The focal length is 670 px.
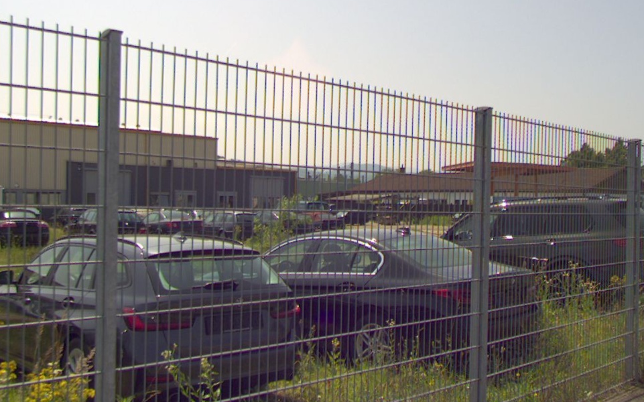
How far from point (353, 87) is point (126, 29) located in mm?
1214

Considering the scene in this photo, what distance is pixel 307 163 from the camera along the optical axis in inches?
129

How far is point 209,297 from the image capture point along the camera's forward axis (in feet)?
16.1

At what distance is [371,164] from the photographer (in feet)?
11.3

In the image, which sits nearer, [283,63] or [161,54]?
[161,54]

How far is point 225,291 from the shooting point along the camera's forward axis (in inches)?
198

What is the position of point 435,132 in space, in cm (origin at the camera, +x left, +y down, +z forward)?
(-63, -36, 375)

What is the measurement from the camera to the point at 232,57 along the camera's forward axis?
9.42ft

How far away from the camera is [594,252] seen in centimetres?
533

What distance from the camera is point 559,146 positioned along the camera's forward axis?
4.89m

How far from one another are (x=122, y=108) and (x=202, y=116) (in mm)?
402

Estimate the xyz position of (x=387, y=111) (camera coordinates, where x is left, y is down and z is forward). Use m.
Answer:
(-0.34, -0.45, 3.50)

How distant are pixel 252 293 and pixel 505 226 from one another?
1971 millimetres

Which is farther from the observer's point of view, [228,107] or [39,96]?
[228,107]

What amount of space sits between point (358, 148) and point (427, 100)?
0.54 metres

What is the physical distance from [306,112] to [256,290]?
241 centimetres

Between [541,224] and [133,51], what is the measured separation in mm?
3135

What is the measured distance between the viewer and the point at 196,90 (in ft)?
9.21

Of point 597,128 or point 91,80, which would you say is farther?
point 597,128

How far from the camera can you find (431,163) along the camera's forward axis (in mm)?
3821

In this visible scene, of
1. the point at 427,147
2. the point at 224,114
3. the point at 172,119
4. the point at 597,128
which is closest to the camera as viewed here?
the point at 172,119

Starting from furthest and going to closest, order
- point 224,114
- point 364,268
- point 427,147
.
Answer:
point 427,147 > point 364,268 > point 224,114

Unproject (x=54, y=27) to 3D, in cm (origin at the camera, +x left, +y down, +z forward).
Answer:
(95, -59, 231)
